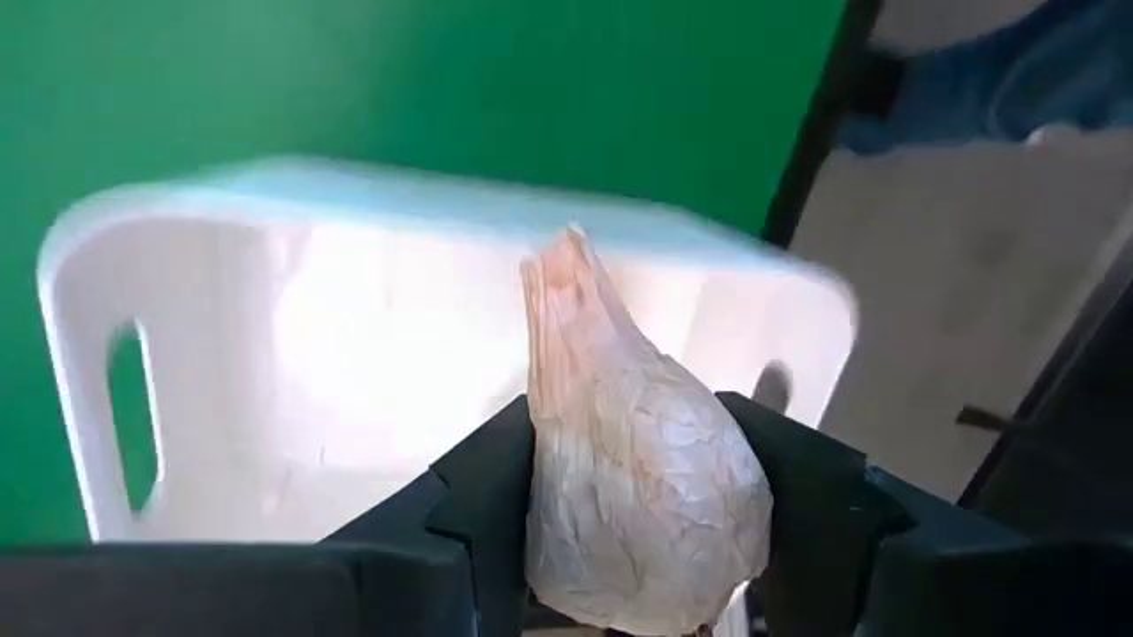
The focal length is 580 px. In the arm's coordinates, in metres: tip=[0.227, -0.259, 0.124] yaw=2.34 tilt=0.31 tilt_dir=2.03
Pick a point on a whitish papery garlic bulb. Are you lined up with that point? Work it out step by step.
Whitish papery garlic bulb: at (638, 478)
Spot straight below the gripper: (624, 424)
Offset right in the image ≈ -0.010 m (measured parallel to the ground, though from here the point appears right of the landing spot)
Offset up in the image ≈ 0.013 m (measured parallel to the ground, though from here the point appears below the landing spot)
Image right, in the arm's axes = (cos(yaw), sin(yaw)) = (cos(2.34), sin(2.34)) = (-0.696, 0.718)
Image up, in the arm's axes = (-sin(yaw), cos(yaw)) = (-0.718, -0.696)
Move = offset right × image right + offset up × image up = -0.010 × (-0.696, 0.718) + 0.013 × (-0.718, -0.696) = (-0.002, -0.016) m
New position = tip + move = (0.227, -0.259) + (-0.002, -0.016) = (0.225, -0.275) m
Length of the move = √((-0.002)² + (-0.016)²) = 0.016 m
Lined up (within 0.02 m)? 0.016 < 0.02, so yes
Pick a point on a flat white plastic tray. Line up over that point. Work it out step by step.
Flat white plastic tray: at (356, 266)
Spot straight below the gripper: (624, 424)
Offset right in the image ≈ -0.054 m
Offset up in the image ≈ -0.007 m (measured parallel to the ground, though from here the point appears above the landing spot)
Image right, in the arm's axes = (cos(yaw), sin(yaw)) = (cos(2.34), sin(2.34)) = (-0.696, 0.718)
Image up, in the arm's axes = (-sin(yaw), cos(yaw)) = (-0.718, -0.696)
Move = offset right × image right + offset up × image up = -0.054 × (-0.696, 0.718) + (-0.007) × (-0.718, -0.696) = (0.043, -0.034) m
New position = tip + move = (0.227, -0.259) + (0.043, -0.034) = (0.270, -0.293) m
Length of the move = √(0.043² + (-0.034)²) = 0.055 m
Lined up before the move (within 0.02 m)? 0.055 ≥ 0.02, so no
